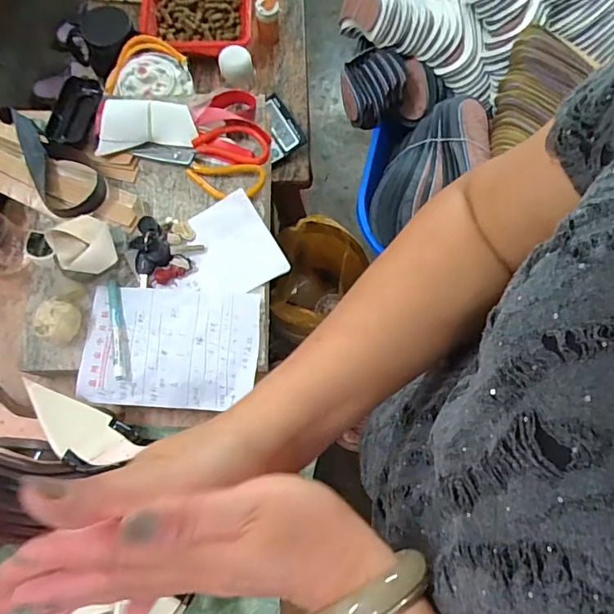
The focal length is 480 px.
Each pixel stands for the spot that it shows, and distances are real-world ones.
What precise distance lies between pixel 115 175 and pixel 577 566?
66.4cm

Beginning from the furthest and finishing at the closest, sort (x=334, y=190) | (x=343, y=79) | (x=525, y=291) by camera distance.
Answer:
(x=334, y=190), (x=343, y=79), (x=525, y=291)

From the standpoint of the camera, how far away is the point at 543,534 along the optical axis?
0.172 meters

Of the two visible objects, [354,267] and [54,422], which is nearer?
[54,422]

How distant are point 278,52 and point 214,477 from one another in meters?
1.049

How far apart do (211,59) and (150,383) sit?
75.4 centimetres

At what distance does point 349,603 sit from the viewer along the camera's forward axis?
8.81 inches

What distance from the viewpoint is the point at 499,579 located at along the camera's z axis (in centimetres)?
18.5

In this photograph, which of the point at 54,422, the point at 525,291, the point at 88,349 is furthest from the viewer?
the point at 88,349

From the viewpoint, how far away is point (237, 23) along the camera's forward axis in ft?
3.502

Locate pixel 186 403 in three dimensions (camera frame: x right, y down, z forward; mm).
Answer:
(-147, 117, 582)

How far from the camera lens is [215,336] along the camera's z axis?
23.45 inches

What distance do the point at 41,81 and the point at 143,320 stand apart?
54.59 inches

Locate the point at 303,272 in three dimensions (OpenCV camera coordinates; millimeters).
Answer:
(-10, -95, 1311)

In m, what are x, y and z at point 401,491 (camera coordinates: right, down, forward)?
(0.062, 0.122, 0.316)

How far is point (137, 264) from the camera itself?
614 millimetres

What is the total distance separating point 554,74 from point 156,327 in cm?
66.0

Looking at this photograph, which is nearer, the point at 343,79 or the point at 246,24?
the point at 343,79

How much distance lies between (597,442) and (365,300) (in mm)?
170

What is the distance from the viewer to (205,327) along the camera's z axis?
59.7 centimetres

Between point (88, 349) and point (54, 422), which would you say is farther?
point (88, 349)

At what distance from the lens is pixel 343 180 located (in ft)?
5.041

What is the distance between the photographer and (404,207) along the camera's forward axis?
0.709 m
